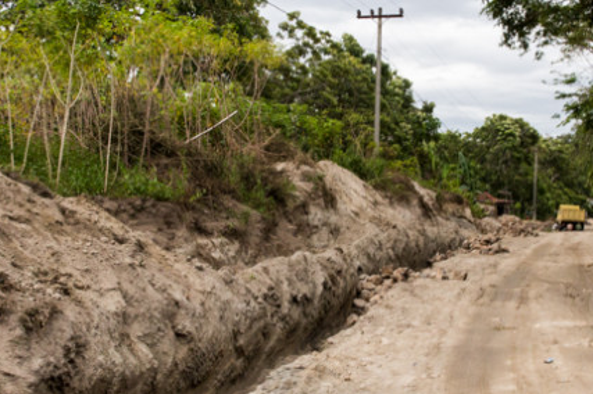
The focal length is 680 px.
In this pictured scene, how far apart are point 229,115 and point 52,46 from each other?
302 centimetres

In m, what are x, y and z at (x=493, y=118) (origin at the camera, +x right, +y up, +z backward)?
(18.14, 7.19, -60.80)

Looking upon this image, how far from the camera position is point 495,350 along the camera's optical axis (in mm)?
7956

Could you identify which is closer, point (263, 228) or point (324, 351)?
point (324, 351)

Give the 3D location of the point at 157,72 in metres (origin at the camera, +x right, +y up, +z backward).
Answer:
(-2.30, 2.08, -11.48)

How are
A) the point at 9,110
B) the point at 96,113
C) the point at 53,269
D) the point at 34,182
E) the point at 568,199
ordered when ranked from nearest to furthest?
the point at 53,269 → the point at 34,182 → the point at 9,110 → the point at 96,113 → the point at 568,199

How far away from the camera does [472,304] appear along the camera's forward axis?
1125 centimetres

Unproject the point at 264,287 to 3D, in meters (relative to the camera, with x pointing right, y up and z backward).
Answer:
(-0.37, -1.08, -8.12)

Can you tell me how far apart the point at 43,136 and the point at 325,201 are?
6961 mm

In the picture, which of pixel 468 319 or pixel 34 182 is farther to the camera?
pixel 468 319

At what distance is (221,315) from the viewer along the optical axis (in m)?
6.93

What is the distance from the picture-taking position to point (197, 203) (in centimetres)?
1046

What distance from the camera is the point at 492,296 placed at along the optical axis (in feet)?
39.7

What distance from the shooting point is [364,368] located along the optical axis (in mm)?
7490

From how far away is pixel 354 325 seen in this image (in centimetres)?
1000

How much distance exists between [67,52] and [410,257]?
10.6 metres

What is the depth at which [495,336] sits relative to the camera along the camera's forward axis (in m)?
8.71

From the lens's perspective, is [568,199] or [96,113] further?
[568,199]

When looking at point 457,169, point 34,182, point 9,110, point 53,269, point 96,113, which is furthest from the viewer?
point 457,169

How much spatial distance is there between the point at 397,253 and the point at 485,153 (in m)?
45.7

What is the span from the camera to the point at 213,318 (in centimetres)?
675

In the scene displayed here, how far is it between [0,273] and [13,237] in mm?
855

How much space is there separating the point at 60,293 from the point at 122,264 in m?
1.12
